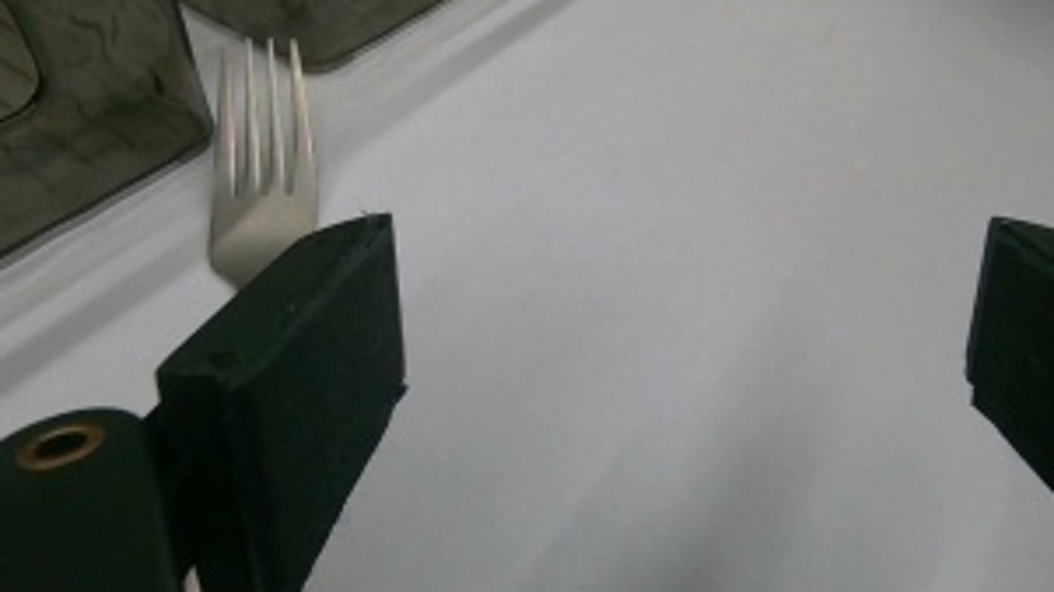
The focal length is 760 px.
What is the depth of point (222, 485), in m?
0.065
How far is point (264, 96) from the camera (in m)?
0.214
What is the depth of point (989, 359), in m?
0.093
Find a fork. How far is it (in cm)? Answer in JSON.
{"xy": [260, 166], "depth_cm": 19.5}
